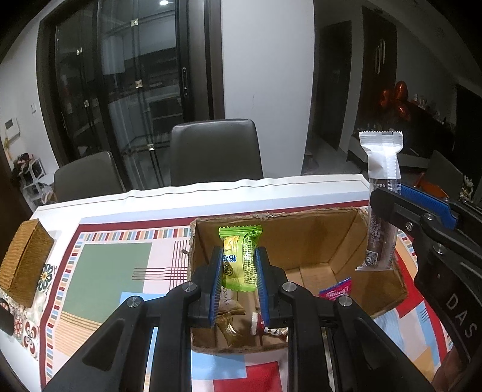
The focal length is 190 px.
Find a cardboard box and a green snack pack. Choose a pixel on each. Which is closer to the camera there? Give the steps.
Cardboard box: at (318, 247), depth ≈ 26.9 cm
Green snack pack: at (240, 240), depth ≈ 11.4 cm
Depths: 11.4 < 26.9
Answer: green snack pack
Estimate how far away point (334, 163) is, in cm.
212.7
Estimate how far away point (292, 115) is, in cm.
111.4
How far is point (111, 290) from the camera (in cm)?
27.4
